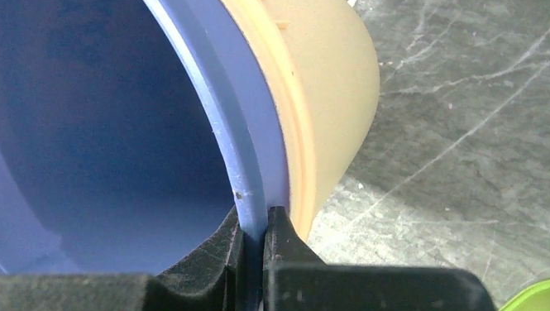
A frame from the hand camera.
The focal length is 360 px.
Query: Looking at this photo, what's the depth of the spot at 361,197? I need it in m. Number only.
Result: 0.429
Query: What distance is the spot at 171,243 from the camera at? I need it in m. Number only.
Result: 0.271
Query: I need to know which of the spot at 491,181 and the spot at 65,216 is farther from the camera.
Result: spot at 491,181
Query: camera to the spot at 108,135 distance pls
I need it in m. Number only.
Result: 0.280
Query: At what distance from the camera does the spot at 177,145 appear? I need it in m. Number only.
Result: 0.297
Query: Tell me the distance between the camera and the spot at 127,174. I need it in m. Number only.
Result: 0.286
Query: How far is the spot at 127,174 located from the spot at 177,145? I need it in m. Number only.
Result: 0.045
